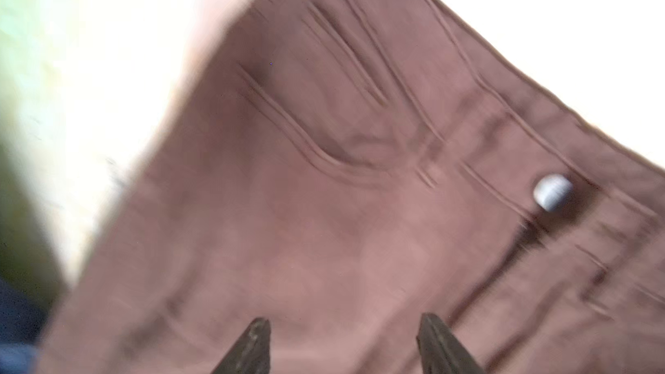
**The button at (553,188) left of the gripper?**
no

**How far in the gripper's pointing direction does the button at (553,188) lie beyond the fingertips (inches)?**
2.9 in

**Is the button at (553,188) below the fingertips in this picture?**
no

